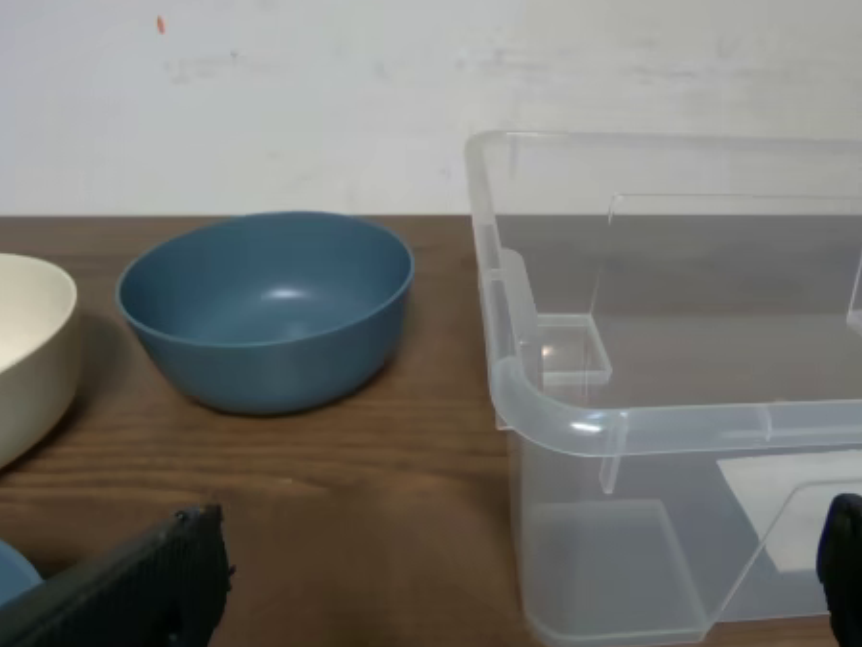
Suppose a fan blew on the blue bowl seen at (262, 302) from the side that faces the centre of the picture. Which way would it get pushed, left or right?
A. left
B. right
A
Is the strip of image to the left of the blue bowl seen at (262, 302) wider than the strip to its right?
A. yes
B. no
B
In standard image coordinates, is the x value of the container seen at (803, 321) greater than half the image width?
A. yes
B. no
A
